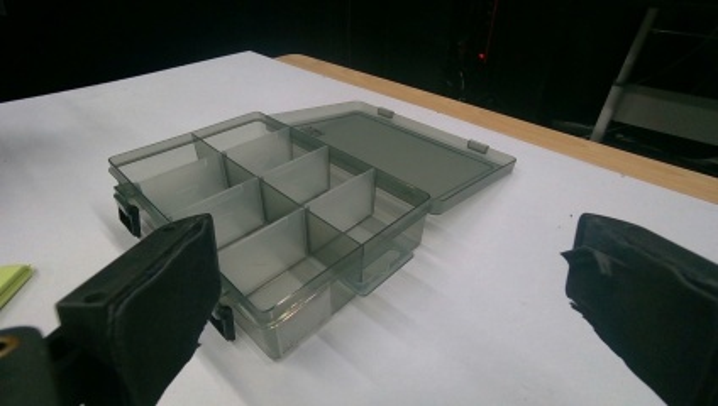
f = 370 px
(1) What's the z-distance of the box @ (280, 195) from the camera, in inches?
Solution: It's about 9.4in away.
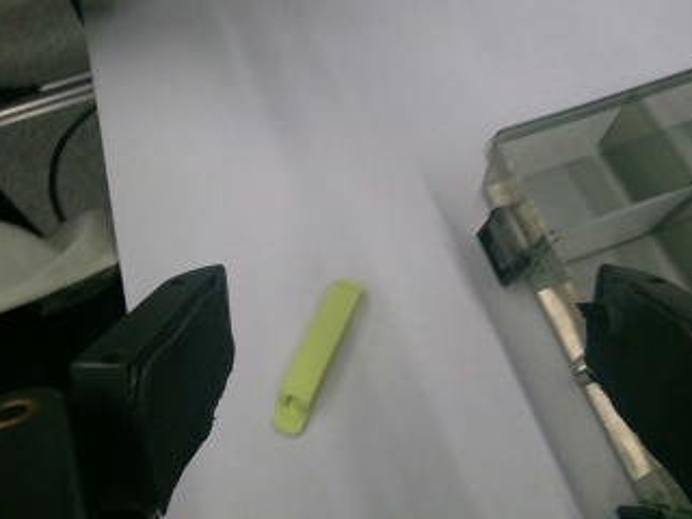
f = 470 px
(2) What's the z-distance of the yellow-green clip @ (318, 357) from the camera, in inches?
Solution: It's about 7.6in away.
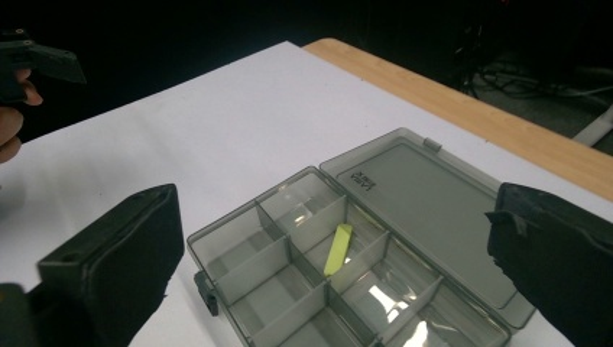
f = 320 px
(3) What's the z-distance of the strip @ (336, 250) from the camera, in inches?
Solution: It's about 10.6in away.
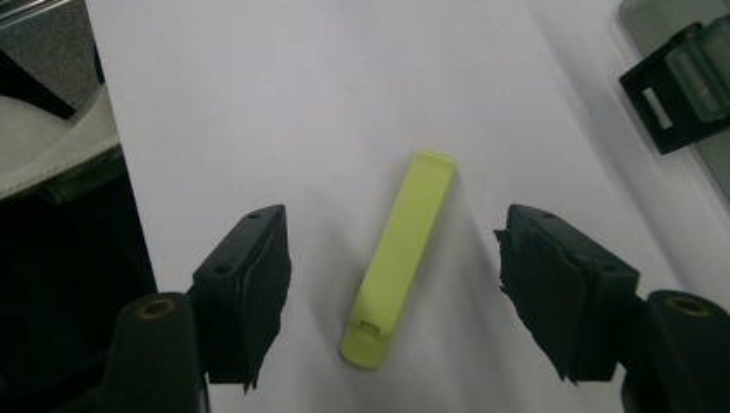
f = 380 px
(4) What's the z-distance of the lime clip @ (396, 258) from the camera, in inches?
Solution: It's about 4.3in away.
